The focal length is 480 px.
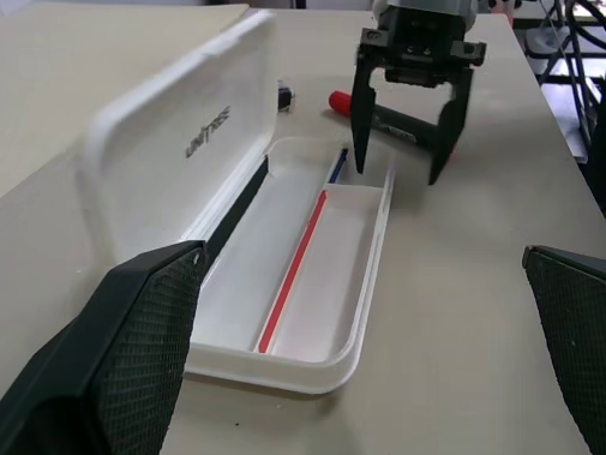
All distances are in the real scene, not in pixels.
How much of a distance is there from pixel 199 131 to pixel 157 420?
0.186m

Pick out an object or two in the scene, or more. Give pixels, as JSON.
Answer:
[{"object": "red cap", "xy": [340, 102]}]

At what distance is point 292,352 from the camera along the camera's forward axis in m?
0.218

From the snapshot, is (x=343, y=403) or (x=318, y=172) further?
(x=318, y=172)

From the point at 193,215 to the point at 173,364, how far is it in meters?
0.175

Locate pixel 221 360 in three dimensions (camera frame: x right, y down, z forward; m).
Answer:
(-0.033, 0.054, 0.194)

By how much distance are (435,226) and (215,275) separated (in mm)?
134

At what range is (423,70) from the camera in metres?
0.291

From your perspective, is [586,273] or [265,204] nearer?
[586,273]

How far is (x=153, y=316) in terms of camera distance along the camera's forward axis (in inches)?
2.94

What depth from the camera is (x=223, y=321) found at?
233 mm

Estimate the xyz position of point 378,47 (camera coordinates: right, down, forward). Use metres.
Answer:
(0.046, -0.110, 0.284)

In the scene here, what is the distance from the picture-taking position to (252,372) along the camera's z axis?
7.59 inches

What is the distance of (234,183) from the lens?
288 mm

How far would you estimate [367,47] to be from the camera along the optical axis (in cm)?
28.7

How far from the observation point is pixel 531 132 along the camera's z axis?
0.389 m

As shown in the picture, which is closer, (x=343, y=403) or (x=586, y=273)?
(x=586, y=273)

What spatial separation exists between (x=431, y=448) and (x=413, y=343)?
0.050 meters
